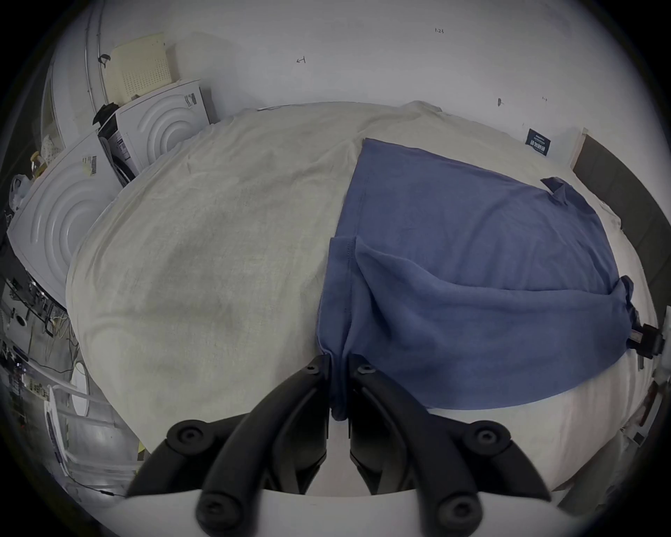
Ranking the spot at column 499, row 247 and the spot at column 376, row 160 by distance from the camera, which comes out farther? Reply in plain English. I'd go with the spot at column 376, row 160.
What depth does the camera see the spot at column 465, row 283 at? Reply in plain English. 150 mm or so.
In terms of distance to the camera, which is greater: the spot at column 498, row 324 or the spot at column 206, row 278? Reply in plain English. The spot at column 206, row 278 sits farther back.
Which is further off, the spot at column 441, row 350 or the spot at column 426, row 174? Reply in plain English. The spot at column 426, row 174 is deeper.
